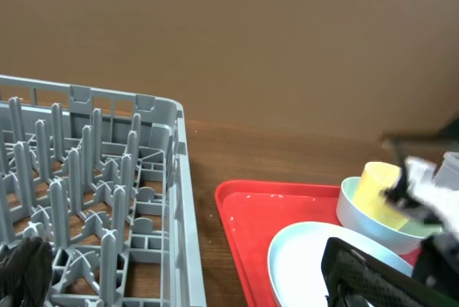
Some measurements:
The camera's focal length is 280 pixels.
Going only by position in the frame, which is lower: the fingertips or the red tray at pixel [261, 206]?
the fingertips

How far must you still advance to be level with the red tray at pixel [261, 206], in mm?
254 mm

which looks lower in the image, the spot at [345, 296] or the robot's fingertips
the spot at [345, 296]

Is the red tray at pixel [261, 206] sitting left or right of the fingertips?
right

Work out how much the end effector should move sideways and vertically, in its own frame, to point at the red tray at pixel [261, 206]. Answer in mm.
103 mm right and 174 mm down

